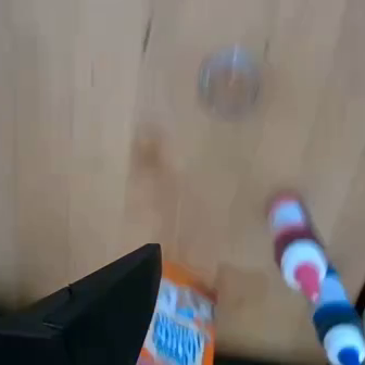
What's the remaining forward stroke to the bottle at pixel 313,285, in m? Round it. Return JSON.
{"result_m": 0.08}
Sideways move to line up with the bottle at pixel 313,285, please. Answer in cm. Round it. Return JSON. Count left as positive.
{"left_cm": -4}
